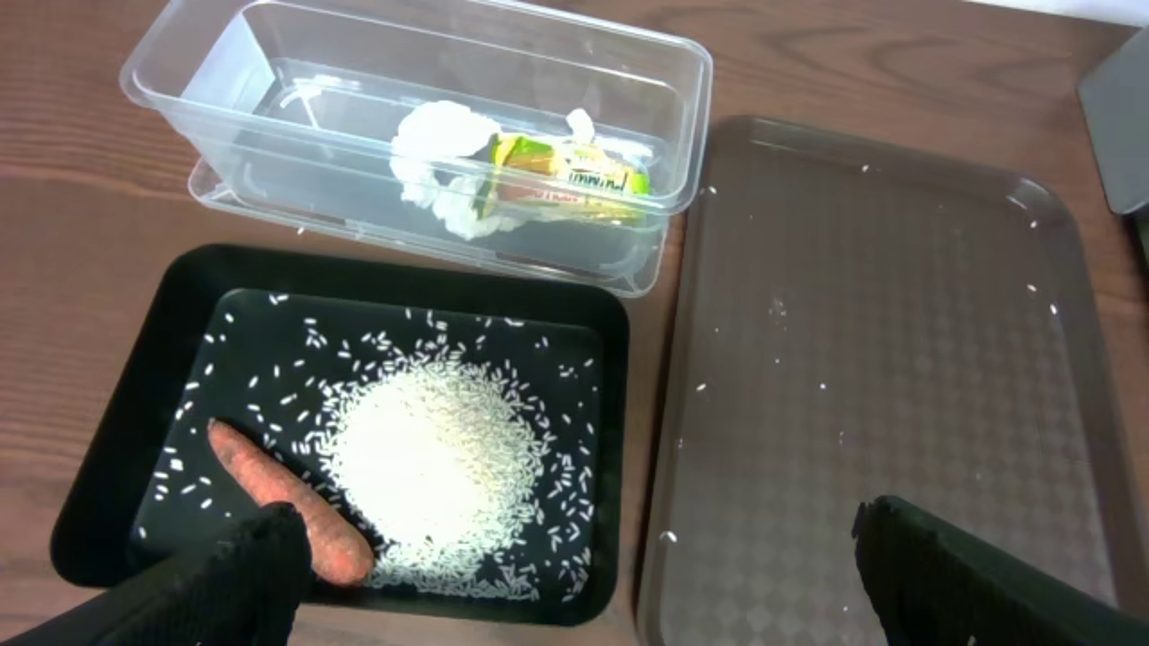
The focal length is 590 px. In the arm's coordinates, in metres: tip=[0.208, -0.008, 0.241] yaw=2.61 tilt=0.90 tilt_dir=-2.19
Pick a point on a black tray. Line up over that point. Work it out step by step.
Black tray: at (126, 431)
Where the gripper would land: (525, 578)
Gap right in the image ≈ -0.219 m
Gap up in the image ≈ 0.069 m
Image right, in the arm's axes = (cos(yaw), sin(yaw)) = (cos(2.61), sin(2.61)) = (-0.862, 0.507)
Image up, in the arm's axes = (-sin(yaw), cos(yaw)) = (-0.507, -0.862)
Move = gap right × image right + gap up × image up = -0.219 × (-0.862, 0.507) + 0.069 × (-0.507, -0.862) = (0.154, -0.171) m
New position = tip + move = (0.208, -0.008) + (0.154, -0.171) = (0.362, -0.179) m
Distance to move = √(0.154² + (-0.171)²) = 0.230 m
Already lined up (within 0.02 m)? 0.230 ≥ 0.02, so no
